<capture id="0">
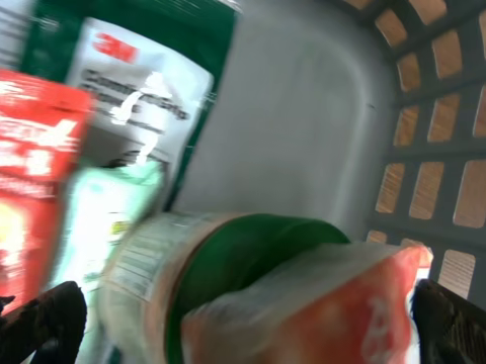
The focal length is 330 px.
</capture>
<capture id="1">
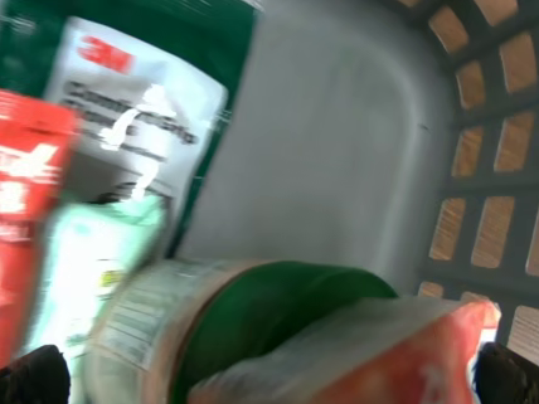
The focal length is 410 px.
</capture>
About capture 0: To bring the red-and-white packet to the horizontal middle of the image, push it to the right.
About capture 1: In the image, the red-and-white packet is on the left.
